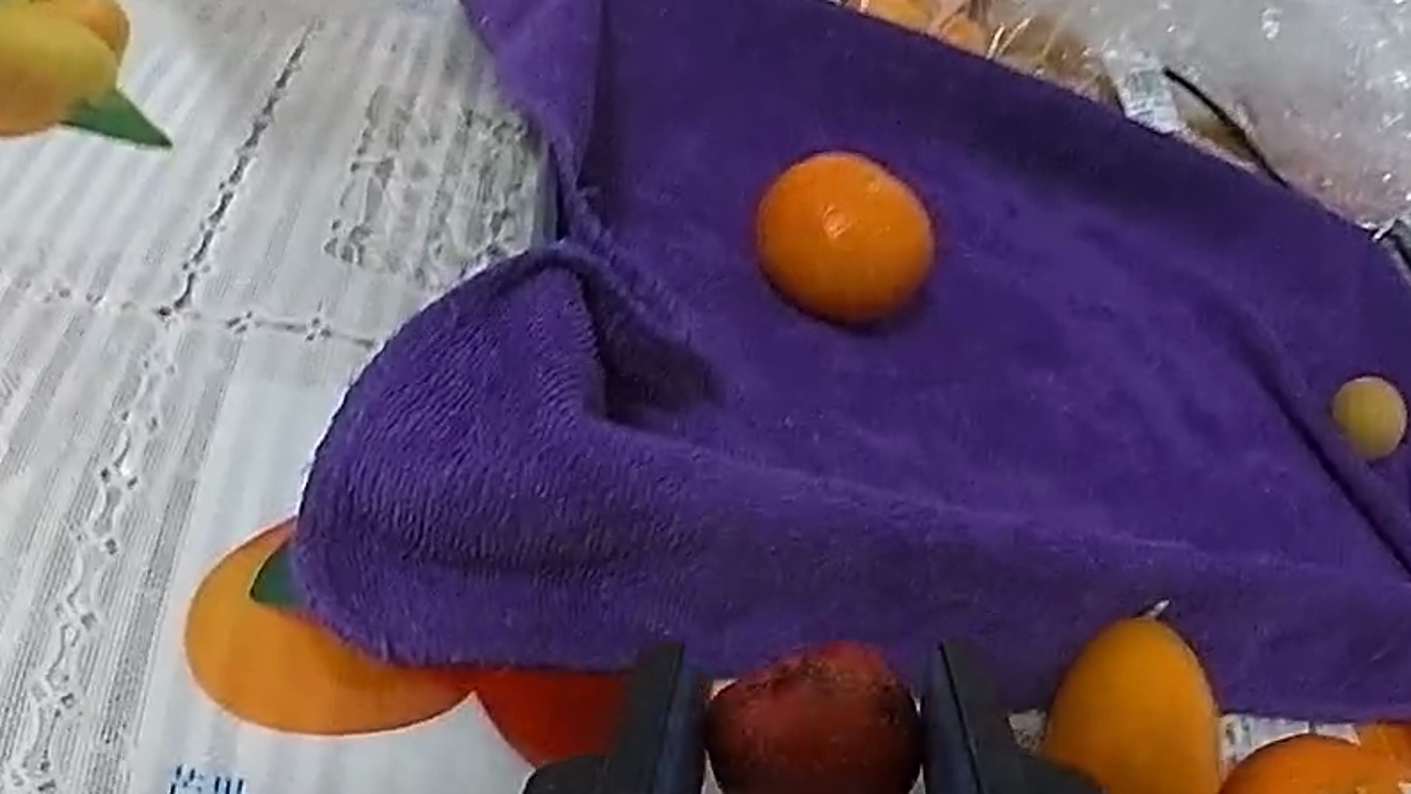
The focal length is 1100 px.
If the small yellow fruit located at (1139, 720) stays put and the small red fruit located at (812, 736) is nudged so they separate, which way is the small red fruit located at (812, 736) nudged, right or left, as the camera sees it?
left
Suppose the small yellow fruit located at (1139, 720) is rotated so it points at the orange located at (842, 230). Does it then point right or left in the camera's view?
left
